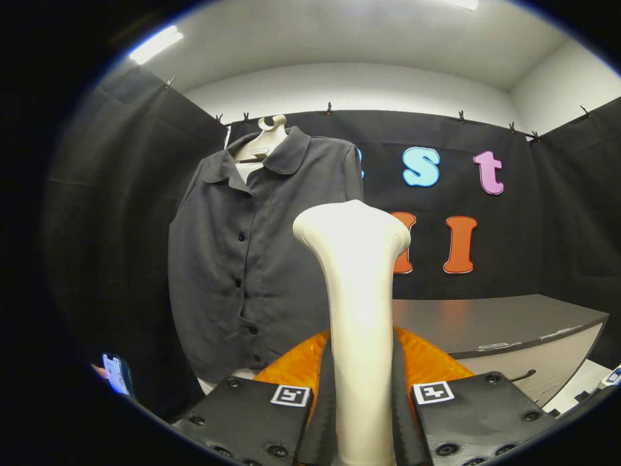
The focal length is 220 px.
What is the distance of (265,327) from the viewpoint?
14.90 inches

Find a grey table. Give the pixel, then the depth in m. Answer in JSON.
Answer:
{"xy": [500, 324], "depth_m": 0.275}

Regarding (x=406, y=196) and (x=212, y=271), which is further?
(x=406, y=196)

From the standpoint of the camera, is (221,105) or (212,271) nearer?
(212,271)

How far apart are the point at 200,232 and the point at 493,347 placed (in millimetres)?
598

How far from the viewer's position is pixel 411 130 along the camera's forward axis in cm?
108.4

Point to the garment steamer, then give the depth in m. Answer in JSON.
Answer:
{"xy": [358, 311], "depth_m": 0.114}

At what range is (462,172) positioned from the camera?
0.977 m

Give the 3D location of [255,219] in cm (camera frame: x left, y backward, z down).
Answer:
(11.0, -43.1, -3.0)

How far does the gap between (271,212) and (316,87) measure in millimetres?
1982

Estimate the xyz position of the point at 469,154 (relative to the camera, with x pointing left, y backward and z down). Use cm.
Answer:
(-88.2, -97.2, -54.1)

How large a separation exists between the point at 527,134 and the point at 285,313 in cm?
187.3

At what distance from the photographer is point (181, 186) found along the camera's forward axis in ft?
3.427

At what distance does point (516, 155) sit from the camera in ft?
2.883

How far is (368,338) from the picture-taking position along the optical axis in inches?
4.02

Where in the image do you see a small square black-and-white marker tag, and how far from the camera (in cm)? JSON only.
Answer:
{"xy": [290, 395], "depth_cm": 6.2}

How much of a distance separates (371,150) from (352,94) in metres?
1.028

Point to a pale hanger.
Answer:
(265,141)

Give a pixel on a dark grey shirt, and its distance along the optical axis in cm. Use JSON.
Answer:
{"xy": [248, 256], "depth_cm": 41.7}

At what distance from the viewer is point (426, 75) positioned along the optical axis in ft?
4.983

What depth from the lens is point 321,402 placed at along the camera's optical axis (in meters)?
0.062

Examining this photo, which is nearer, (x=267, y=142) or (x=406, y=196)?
(x=267, y=142)
